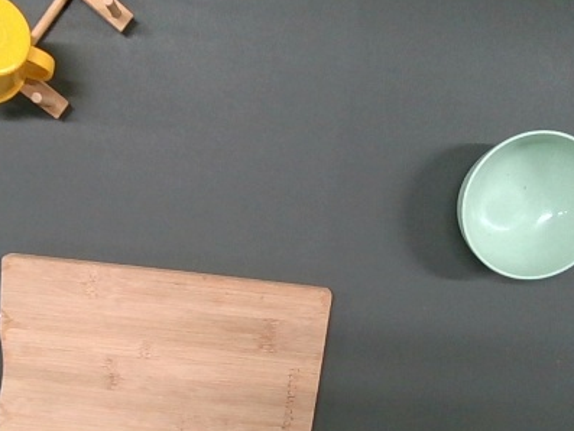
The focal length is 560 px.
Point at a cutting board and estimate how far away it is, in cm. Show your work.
Position in the image: (152, 379)
Opposite edges: (3, 363), (315, 396)
Apparent span = √((315 - 3)² + (396 - 363)²) = 314 px
Real span ≈ 32.4 cm
Distance from the camera = focal length · real span / apparent span = 560 · 32.4 / 314 = 57.8 cm
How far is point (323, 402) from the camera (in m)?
0.594
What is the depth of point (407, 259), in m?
0.566
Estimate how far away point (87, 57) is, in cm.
53.1
